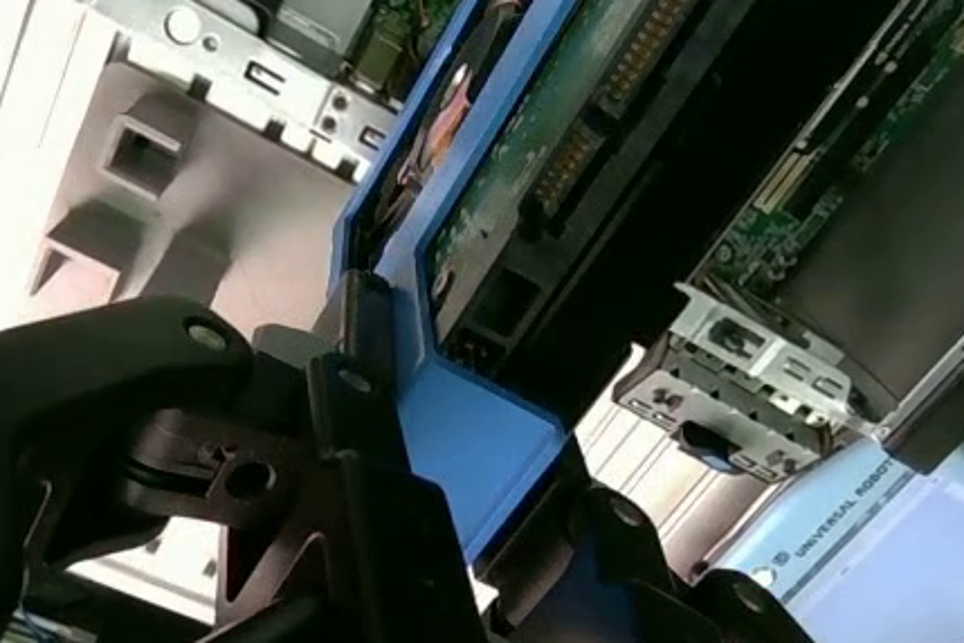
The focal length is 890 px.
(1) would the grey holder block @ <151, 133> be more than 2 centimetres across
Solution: Yes.
